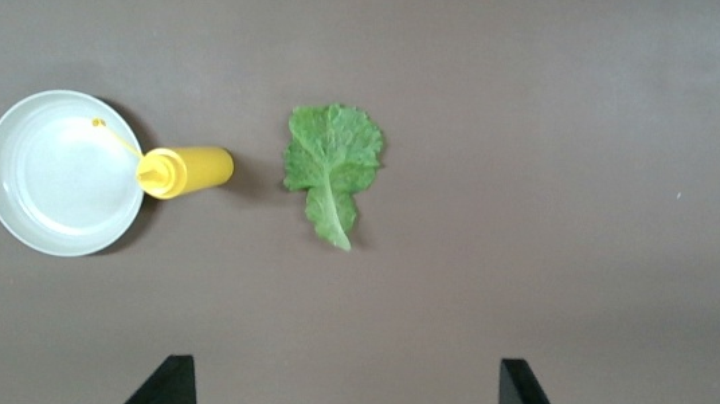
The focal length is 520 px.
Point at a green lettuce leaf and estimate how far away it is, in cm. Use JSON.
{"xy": [333, 149], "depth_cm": 60.1}
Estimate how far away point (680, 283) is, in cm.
60.8
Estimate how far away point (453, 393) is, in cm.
63.3
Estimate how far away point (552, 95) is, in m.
0.600
